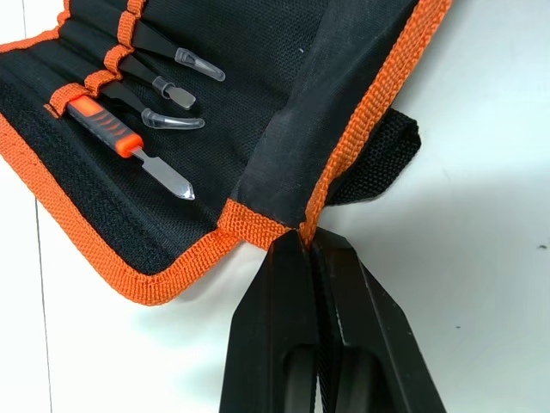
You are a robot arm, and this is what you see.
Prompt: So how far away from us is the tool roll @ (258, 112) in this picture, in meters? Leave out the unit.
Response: 0.115

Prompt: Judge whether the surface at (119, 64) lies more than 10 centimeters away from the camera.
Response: yep

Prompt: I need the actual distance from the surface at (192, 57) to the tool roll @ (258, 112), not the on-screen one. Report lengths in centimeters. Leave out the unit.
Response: 3.7

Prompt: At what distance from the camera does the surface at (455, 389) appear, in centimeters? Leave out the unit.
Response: 8.0

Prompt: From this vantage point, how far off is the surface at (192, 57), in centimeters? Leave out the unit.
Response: 12.6

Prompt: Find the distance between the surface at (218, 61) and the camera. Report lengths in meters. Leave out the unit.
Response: 0.123

